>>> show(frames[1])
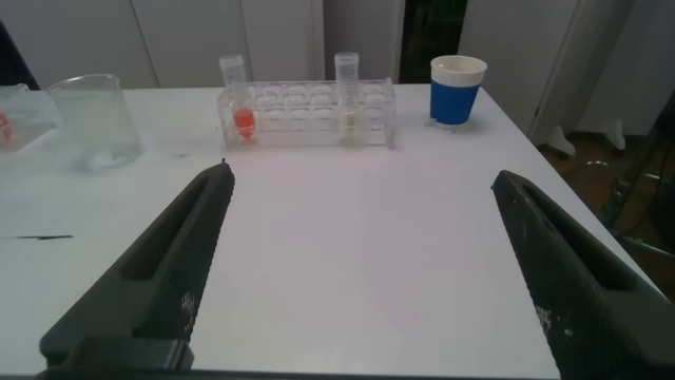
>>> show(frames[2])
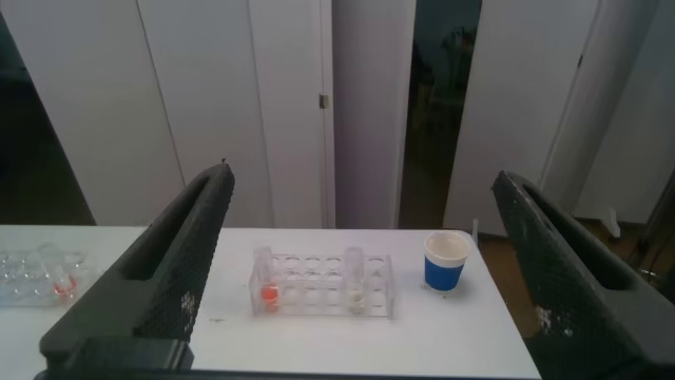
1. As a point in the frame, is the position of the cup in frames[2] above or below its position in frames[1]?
below
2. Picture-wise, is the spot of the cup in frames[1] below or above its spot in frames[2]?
above
